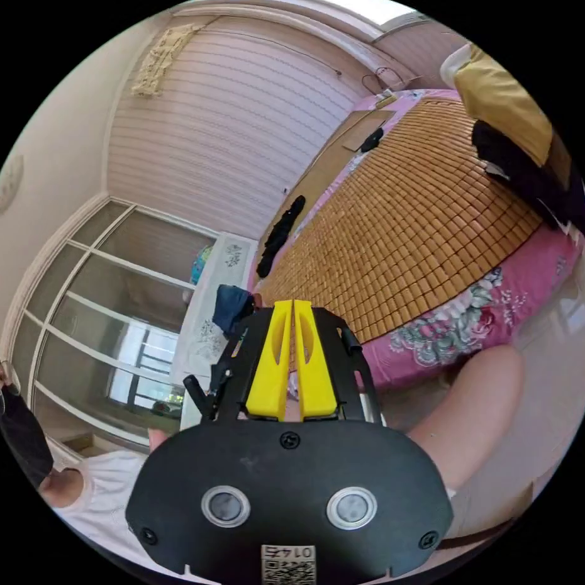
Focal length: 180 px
> Is point (x=216, y=331) farther from the camera than point (x=277, y=190)?
A: Yes
B: No
B
> Is point (x=258, y=448) farther from the camera than point (x=236, y=221)?
A: Yes
B: No
B
> Is point (x=395, y=259) farther from the camera than point (x=219, y=231)?
A: No
B: Yes
A
> Estimate depth: point (x=428, y=384).
A: 0.29 metres
B: 0.58 metres
C: 2.32 metres
D: 1.16 metres
A
> How much distance lies between point (x=219, y=231) and point (x=258, y=448), point to point?
A: 2.35 metres
B: 0.94 metres
C: 1.49 metres
D: 0.60 metres
A
